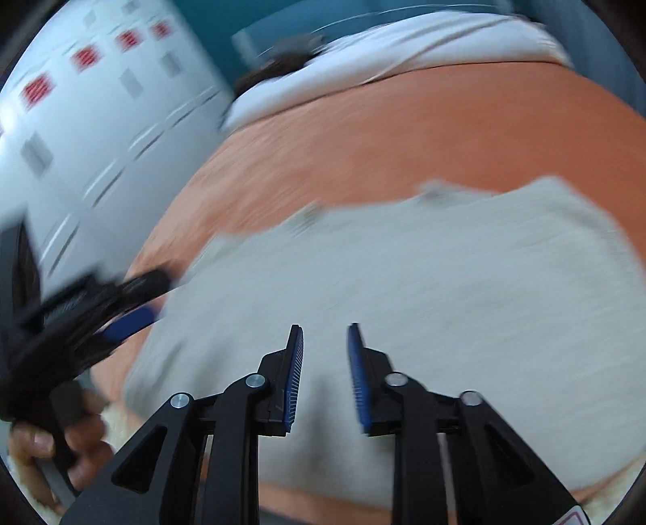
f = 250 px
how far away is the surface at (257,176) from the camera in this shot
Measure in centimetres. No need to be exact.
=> 46 cm
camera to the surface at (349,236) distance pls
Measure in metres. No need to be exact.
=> 0.26 m
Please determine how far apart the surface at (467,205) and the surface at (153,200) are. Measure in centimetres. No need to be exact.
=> 142 cm
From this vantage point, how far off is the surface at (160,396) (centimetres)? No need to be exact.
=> 22 cm
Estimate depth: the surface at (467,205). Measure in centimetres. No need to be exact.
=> 22 cm
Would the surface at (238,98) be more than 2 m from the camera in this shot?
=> No
